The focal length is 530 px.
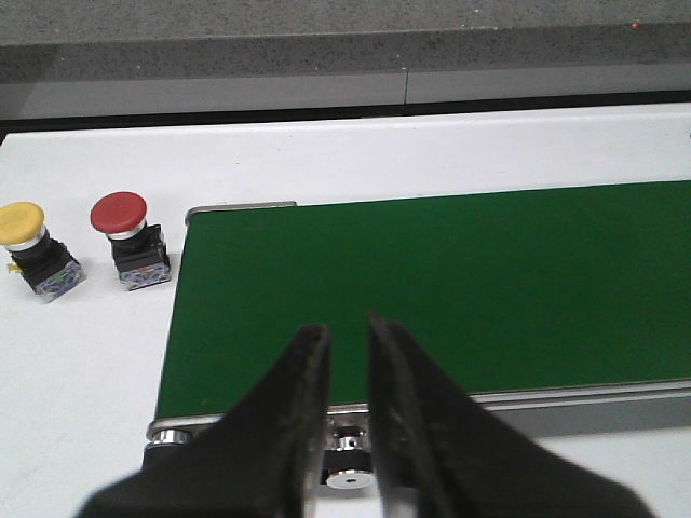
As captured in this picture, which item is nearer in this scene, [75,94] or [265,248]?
[265,248]

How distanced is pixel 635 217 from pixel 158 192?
39.2cm

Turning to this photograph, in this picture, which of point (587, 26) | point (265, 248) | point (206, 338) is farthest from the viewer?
point (587, 26)

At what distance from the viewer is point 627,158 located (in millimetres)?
506

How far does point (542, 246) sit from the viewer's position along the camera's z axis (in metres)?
0.353

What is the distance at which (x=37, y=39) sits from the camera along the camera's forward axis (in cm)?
48.0

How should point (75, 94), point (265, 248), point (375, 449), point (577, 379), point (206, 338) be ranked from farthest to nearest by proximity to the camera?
point (75, 94), point (265, 248), point (206, 338), point (577, 379), point (375, 449)

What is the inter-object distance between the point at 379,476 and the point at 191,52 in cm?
46.3

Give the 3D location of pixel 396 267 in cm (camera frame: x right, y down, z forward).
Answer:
(3.3, 2.1, 34.5)

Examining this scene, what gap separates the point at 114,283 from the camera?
0.426 metres

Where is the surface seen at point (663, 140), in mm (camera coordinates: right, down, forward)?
(309, -92, 521)

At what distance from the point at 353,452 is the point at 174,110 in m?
0.401

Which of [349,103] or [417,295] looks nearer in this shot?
[417,295]

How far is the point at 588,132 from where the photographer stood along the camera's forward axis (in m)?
0.531

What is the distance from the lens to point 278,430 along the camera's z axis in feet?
0.241

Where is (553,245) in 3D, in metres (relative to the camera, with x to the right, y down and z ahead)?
(0.137, 0.007, 0.353)

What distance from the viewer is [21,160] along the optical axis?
0.519m

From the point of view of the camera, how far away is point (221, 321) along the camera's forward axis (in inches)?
12.70

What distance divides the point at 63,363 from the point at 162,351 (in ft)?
0.226

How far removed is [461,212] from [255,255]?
0.147 metres

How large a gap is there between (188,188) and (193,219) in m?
0.126

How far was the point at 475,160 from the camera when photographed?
20.09 inches

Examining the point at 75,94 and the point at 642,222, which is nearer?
the point at 642,222
